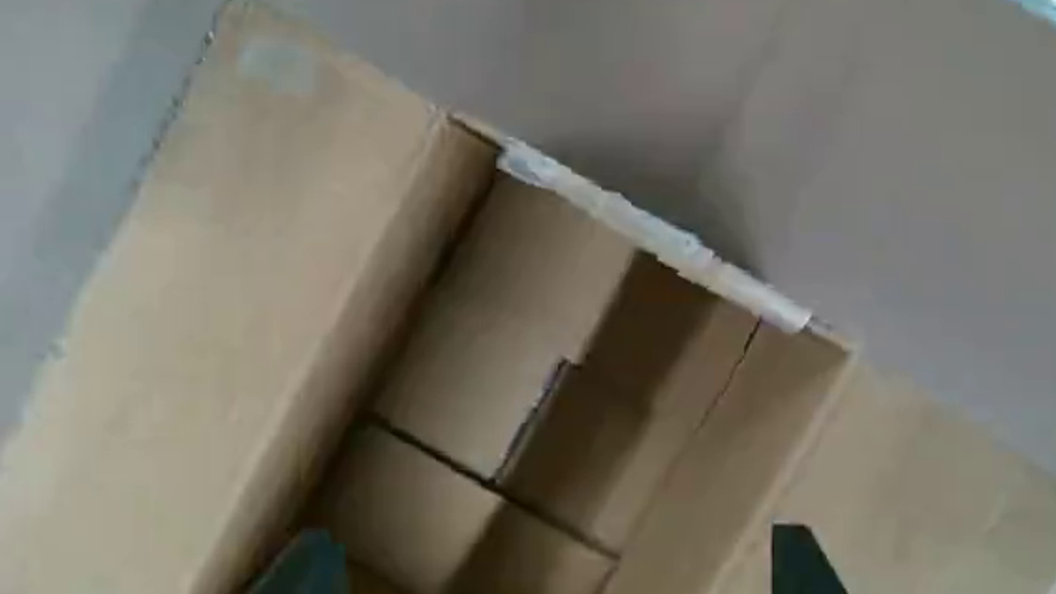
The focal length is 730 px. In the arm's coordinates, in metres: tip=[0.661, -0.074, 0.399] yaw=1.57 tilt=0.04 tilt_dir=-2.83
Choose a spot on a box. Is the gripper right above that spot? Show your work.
Box: pixel (523, 367)
Going straight down, the gripper lands at: (601, 309)
Offset right in the image ≈ -0.059 m
Offset up in the image ≈ -0.044 m
Image right, in the arm's axes = (cos(yaw), sin(yaw)) = (cos(1.57), sin(1.57)) = (0.001, 1.000)
Image up, in the arm's axes = (-sin(yaw), cos(yaw)) = (-1.000, 0.001)
Move = offset right × image right + offset up × image up = -0.059 × (0.001, 1.000) + (-0.044) × (-1.000, 0.001) = (0.044, -0.059) m
New position = tip + move = (0.661, -0.074) + (0.044, -0.059) = (0.705, -0.133) m
Distance to move = √(0.044² + (-0.059)²) = 0.074 m
Lined up (within 0.02 m)? 0.074 ≥ 0.02, so no
